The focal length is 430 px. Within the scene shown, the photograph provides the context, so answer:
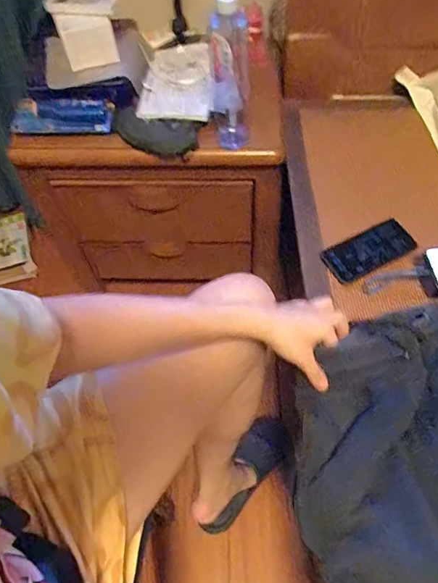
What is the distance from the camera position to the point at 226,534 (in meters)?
0.880

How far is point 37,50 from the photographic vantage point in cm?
92.9

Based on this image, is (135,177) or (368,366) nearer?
(368,366)

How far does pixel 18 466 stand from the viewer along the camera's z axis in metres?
0.378

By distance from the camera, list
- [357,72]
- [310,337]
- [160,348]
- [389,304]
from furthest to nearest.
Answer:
[357,72]
[389,304]
[310,337]
[160,348]

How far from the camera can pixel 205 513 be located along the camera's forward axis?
0.784m

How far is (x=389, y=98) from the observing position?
953 millimetres

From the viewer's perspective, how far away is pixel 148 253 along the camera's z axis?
1.057m

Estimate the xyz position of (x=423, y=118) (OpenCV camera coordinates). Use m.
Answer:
(0.450, -0.380, 0.938)

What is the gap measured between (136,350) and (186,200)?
1.791 ft

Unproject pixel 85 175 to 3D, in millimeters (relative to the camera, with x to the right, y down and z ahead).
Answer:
(-260, -227, 866)

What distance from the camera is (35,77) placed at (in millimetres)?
1026

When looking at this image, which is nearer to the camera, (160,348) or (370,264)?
(160,348)

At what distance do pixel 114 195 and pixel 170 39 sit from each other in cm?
37.7

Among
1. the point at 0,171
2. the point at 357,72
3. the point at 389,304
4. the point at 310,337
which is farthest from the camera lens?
the point at 0,171

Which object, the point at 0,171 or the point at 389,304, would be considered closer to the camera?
the point at 389,304

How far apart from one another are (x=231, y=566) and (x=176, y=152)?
816 mm

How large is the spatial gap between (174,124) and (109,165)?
0.493 feet

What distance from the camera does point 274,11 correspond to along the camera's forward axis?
0.946 meters

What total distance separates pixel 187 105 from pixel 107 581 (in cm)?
73.2

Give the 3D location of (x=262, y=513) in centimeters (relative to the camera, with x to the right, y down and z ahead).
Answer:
(9.2, 46.2, 88.7)

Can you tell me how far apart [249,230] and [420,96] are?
469 millimetres

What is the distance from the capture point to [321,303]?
53.6 centimetres
